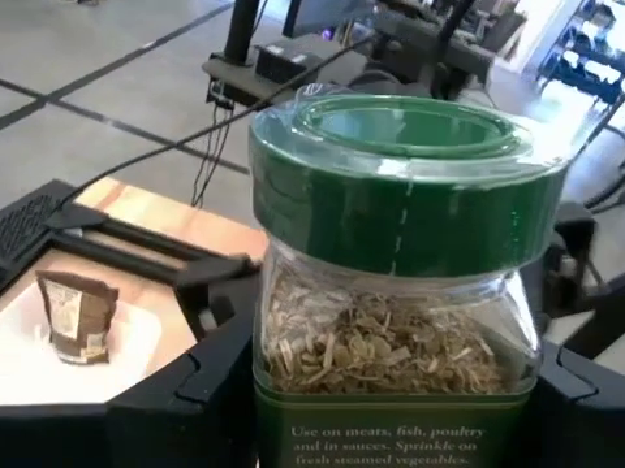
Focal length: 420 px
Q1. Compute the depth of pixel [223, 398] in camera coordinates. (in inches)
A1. 2.5 inches

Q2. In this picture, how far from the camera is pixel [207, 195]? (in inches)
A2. 84.0 inches

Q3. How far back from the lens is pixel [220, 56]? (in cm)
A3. 91.4 centimeters

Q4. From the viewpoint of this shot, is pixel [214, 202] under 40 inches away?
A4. Nope

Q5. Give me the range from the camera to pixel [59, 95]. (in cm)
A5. 244.6 centimeters

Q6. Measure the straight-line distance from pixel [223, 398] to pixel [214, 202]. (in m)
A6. 2.099 meters

